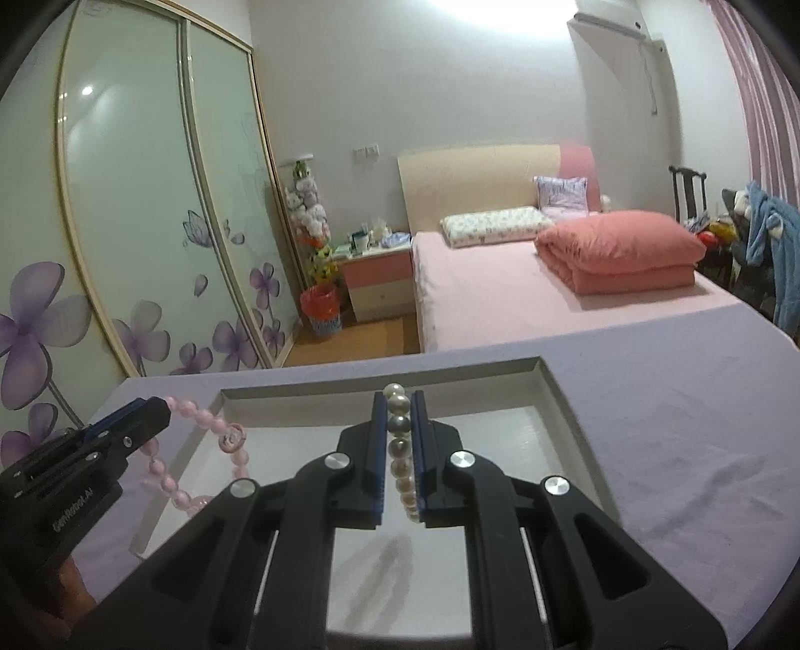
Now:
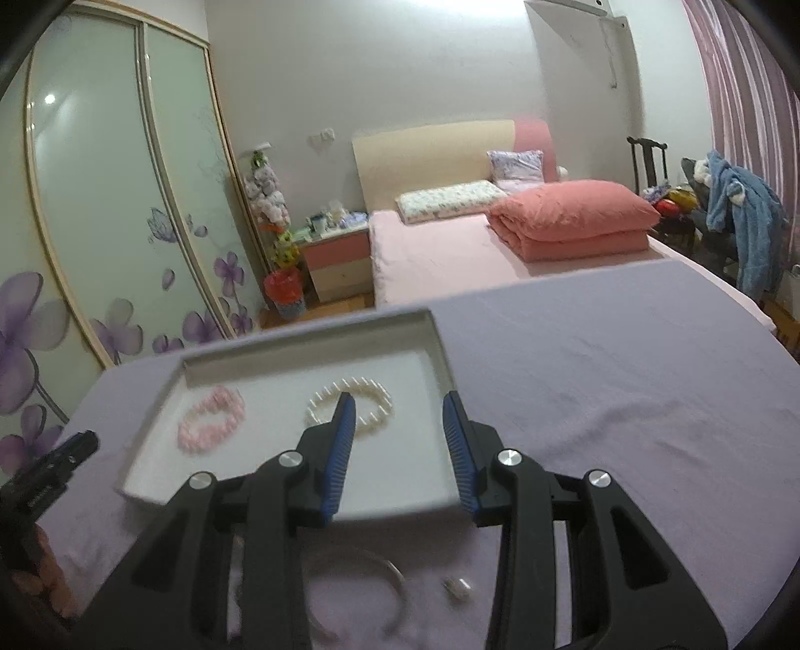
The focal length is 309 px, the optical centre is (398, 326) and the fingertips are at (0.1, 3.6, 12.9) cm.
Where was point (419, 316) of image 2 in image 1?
[524, 365]
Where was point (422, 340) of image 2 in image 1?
[527, 392]
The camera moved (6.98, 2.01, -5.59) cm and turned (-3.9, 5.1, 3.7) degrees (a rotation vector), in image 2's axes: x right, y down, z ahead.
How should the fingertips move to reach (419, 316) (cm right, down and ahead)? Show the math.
In image 1: (524, 365)
Lens distortion: too large to triangulate
Estimated depth ≈ 32.0 cm
Right of the camera = (x - centre x) * depth / focal length = (419 - 398) * 32.0 / 309 = 2.2 cm
Down from the camera = (y - centre y) * depth / focal length = (316 - 326) * 32.0 / 309 = -1.0 cm
Offset = (right, down, depth) - fingertips = (2.2, -1.0, 32.0) - (0.1, 3.6, 12.9) = (2.1, -4.6, 19.1) cm
Between the fingers? no
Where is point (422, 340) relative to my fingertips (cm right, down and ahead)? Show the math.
In image 1: (527, 392)
Lens distortion: too large to triangulate
Estimated depth ≈ 31.7 cm
Right of the camera = (x - centre x) * depth / focal length = (422 - 398) * 31.7 / 309 = 2.5 cm
Down from the camera = (y - centre y) * depth / focal length = (340 - 326) * 31.7 / 309 = 1.4 cm
Offset = (right, down, depth) - fingertips = (2.5, 1.4, 31.7) - (0.1, 3.6, 12.9) = (2.4, -2.2, 18.8) cm
Between the fingers? no
